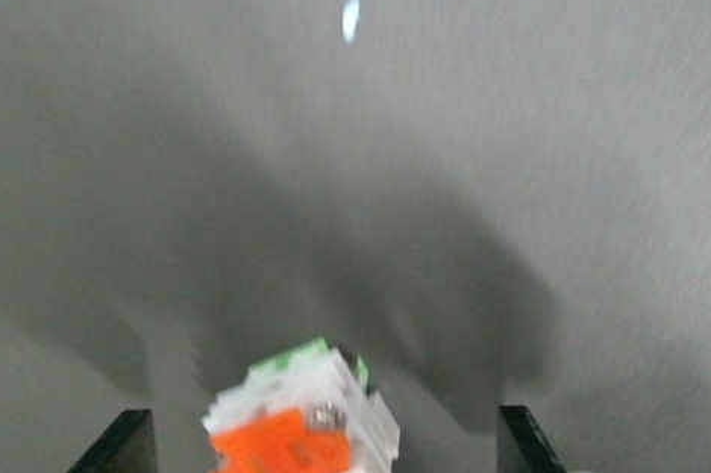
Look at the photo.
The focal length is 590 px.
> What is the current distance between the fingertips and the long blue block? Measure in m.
Not in frame
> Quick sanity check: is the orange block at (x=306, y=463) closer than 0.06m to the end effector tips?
Yes
